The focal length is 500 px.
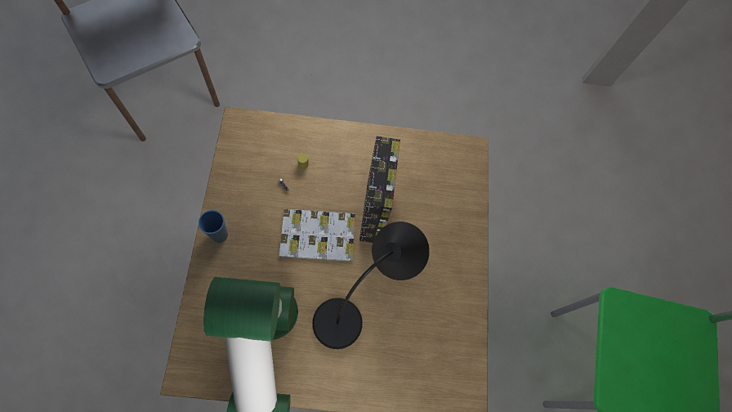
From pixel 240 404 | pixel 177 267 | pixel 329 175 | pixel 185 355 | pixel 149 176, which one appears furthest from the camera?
pixel 149 176

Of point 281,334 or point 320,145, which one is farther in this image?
point 320,145

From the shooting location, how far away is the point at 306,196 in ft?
4.857

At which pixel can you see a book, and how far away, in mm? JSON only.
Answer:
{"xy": [317, 235], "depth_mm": 1430}

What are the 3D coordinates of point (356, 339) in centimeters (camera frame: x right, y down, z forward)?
(-2.5, 35.3, 133.2)

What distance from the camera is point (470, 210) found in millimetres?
1504

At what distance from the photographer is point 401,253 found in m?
1.019

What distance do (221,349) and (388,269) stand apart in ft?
1.784

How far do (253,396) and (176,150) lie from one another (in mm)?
1681

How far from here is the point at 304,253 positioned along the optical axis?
4.618 feet

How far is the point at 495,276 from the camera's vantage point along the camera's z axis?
226.6 centimetres

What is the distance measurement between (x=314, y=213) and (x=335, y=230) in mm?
79

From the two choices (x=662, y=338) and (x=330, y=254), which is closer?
(x=330, y=254)

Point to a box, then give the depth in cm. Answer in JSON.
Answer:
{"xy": [380, 187], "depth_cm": 119.2}

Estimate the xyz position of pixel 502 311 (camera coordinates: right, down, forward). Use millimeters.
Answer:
(601, 464, 2211)

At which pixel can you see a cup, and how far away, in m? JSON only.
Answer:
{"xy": [212, 225], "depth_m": 1.394}

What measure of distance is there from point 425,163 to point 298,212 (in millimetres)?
415

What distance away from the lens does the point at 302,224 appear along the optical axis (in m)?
1.438

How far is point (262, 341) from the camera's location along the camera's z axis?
3.071 feet

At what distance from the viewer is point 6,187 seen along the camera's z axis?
2244 millimetres
